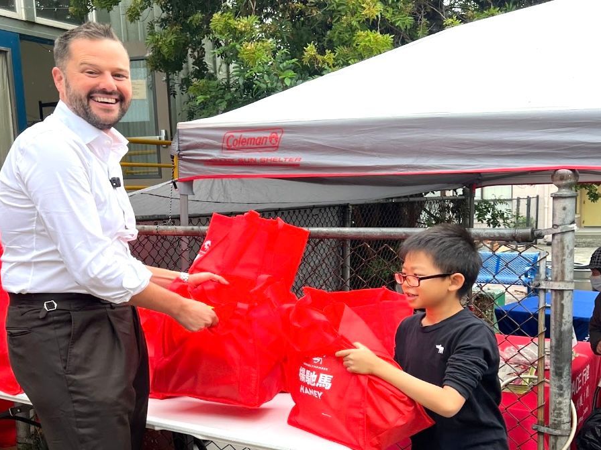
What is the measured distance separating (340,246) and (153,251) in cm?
198

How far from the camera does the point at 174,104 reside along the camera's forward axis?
8526 millimetres

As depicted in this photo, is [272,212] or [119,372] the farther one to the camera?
[272,212]

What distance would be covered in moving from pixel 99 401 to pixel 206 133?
2.18 metres

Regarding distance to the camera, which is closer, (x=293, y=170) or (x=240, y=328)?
(x=240, y=328)

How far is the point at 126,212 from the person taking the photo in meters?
2.24

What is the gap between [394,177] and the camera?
5.80 m

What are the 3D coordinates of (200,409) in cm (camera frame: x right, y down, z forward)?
(-41, 76, 249)

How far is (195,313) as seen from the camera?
2.15 m

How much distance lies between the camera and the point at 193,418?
7.87 feet

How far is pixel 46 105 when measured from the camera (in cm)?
781

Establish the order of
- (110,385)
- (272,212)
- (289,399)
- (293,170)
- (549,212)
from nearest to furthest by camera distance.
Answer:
(110,385)
(289,399)
(293,170)
(272,212)
(549,212)

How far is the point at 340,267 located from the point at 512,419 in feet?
11.6

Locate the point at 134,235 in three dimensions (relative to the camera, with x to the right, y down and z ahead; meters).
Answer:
(-0.62, 0.04, 2.26)

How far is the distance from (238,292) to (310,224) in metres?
4.82

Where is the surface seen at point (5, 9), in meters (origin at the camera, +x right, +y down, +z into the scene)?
(-3.14, -2.29, 6.36)

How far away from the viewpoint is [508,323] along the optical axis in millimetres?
5938

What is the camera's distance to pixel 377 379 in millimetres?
1964

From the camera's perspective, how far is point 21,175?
1.96 metres

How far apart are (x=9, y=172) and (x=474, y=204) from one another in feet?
25.2

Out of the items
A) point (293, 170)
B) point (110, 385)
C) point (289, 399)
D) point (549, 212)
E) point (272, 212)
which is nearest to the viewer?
point (110, 385)

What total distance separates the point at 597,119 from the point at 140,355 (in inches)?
86.9

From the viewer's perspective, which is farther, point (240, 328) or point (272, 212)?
point (272, 212)
